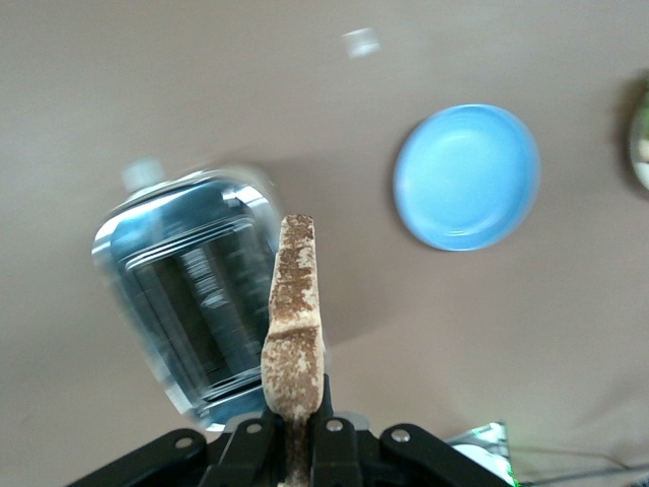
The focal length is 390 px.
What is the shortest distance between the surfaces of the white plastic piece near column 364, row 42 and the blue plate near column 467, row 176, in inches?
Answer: around 4 inches
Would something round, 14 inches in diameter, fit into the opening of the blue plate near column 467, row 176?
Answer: no
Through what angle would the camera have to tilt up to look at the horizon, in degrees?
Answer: around 73 degrees
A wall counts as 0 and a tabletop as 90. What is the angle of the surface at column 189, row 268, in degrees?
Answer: around 81 degrees
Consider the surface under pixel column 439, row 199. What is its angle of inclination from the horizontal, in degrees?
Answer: around 1 degree
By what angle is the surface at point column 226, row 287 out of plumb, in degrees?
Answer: around 78 degrees
